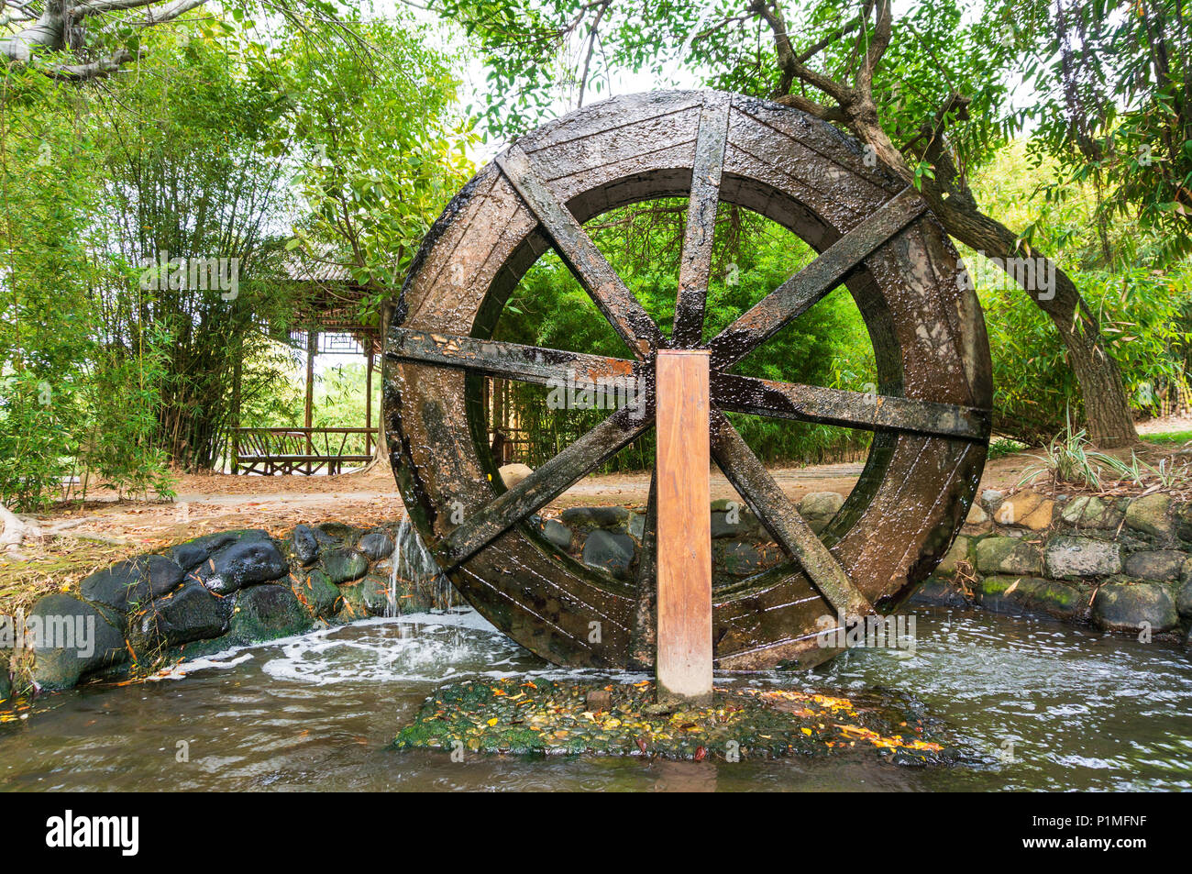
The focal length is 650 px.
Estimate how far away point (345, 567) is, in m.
4.215
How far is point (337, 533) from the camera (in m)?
4.309
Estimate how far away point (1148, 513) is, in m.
3.900
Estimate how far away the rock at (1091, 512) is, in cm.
414.1
